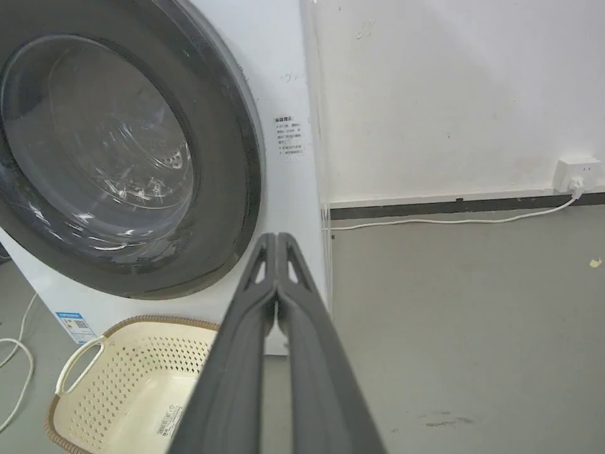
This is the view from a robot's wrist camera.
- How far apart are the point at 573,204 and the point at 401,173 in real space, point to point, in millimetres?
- 519 millimetres
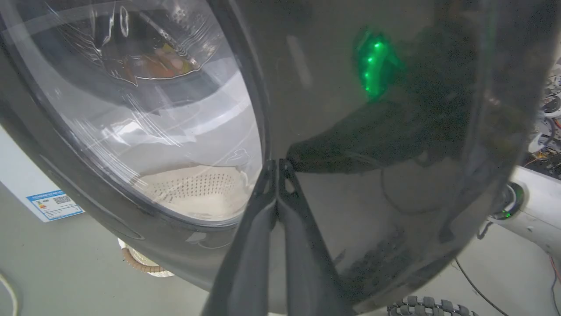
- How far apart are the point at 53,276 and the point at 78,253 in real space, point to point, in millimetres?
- 58 millimetres
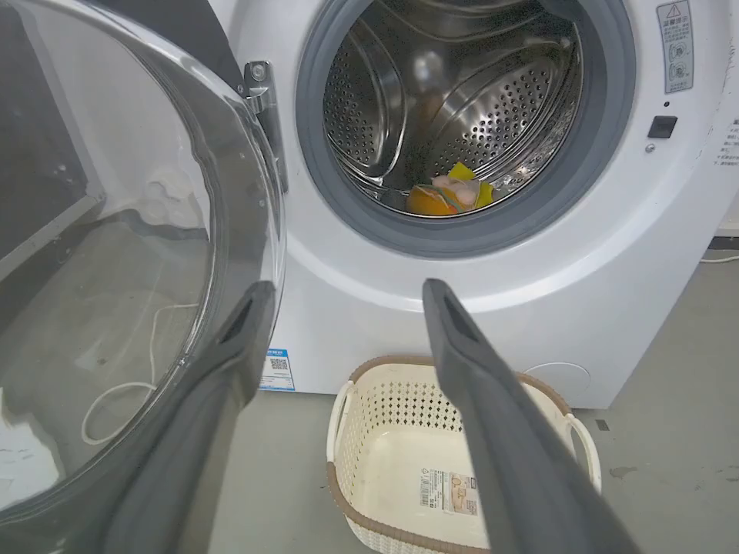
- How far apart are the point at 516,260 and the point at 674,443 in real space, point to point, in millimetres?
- 448 millimetres
